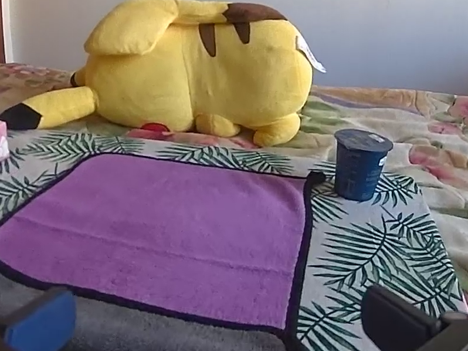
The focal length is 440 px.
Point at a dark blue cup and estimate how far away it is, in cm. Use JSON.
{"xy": [363, 151], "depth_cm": 44.2}
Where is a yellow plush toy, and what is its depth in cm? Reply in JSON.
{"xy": [216, 68], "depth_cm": 65.3}
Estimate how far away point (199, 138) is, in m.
0.66
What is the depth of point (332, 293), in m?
0.33
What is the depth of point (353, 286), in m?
0.34
